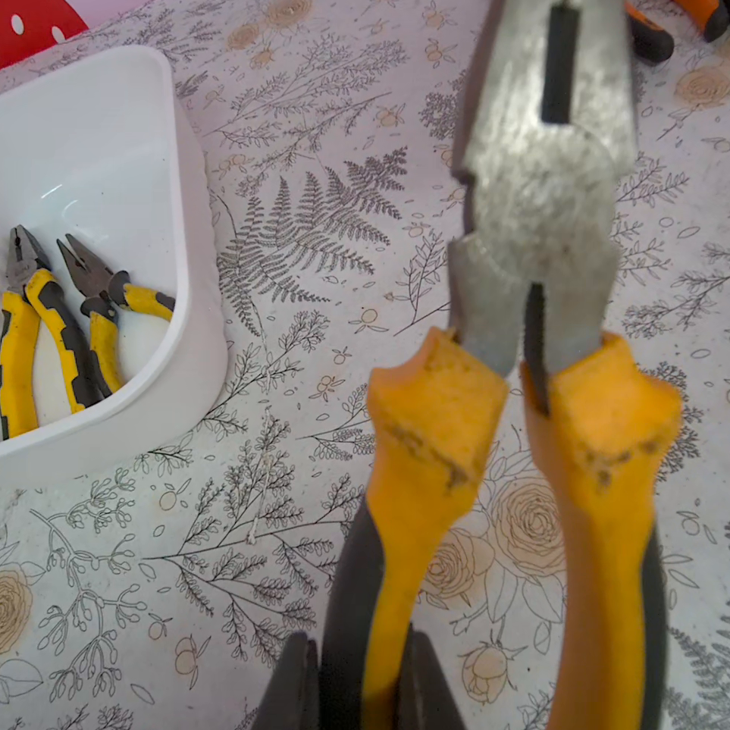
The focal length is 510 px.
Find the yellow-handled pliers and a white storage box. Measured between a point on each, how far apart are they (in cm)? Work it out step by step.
Yellow-handled pliers: at (106, 289), depth ~ 29.6 cm
White storage box: at (76, 156), depth ~ 34.8 cm
Offset in the image plane ~ 10.4 cm
Depth offset = 34.8 - 29.6 = 5.2 cm
Straight-line distance = sqrt(offset in the image plane**2 + depth offset**2) = sqrt(10.4**2 + 5.2**2) = 11.6 cm
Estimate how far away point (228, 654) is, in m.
0.212
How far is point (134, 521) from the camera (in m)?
0.247
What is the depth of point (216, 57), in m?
0.397
